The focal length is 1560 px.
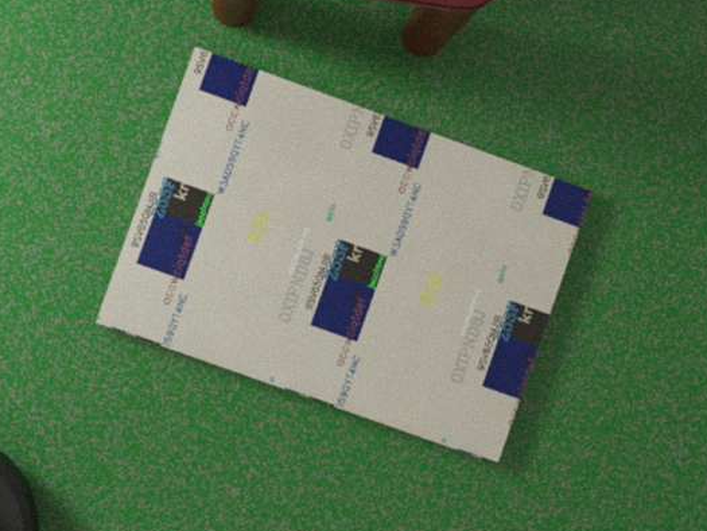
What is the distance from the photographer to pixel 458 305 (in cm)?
83.5

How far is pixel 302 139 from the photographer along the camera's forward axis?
0.83m

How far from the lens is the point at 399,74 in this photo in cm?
84.5

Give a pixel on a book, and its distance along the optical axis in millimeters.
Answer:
[344, 256], 830 millimeters

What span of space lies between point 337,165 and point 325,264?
0.176 ft

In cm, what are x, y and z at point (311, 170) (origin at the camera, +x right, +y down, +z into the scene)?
(-2.2, -5.1, 82.9)

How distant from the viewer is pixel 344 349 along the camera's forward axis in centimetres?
83.0

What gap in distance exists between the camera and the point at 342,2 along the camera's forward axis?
843 millimetres

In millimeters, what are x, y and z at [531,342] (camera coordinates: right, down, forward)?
(95, 42, 839)

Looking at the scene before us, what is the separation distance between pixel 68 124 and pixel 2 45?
0.06 meters

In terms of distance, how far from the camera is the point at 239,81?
82.6 centimetres

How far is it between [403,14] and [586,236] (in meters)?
0.16

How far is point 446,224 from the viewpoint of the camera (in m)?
0.83

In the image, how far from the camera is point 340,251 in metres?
0.83

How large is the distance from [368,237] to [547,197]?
0.326 ft
